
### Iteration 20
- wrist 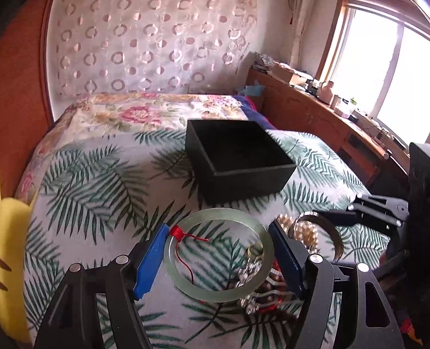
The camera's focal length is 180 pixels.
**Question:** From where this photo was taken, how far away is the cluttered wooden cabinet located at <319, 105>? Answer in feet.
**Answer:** 4.0 feet

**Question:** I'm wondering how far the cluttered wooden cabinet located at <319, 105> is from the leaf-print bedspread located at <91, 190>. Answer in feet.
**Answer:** 5.2 feet


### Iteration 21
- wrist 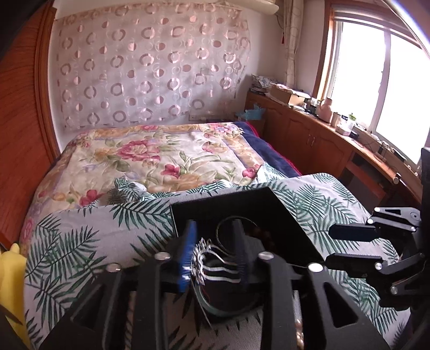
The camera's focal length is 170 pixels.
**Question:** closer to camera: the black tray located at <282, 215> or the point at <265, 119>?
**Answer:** The black tray located at <282, 215>

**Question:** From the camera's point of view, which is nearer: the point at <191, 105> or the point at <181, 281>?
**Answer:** The point at <181, 281>

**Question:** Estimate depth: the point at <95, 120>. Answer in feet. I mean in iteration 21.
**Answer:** 4.7 feet

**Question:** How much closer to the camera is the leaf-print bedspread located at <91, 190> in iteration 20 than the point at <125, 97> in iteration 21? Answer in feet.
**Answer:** 4.1 feet

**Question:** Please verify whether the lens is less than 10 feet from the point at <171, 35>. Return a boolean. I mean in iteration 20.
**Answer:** True

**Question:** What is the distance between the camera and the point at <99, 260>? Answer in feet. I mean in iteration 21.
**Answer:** 0.5 feet

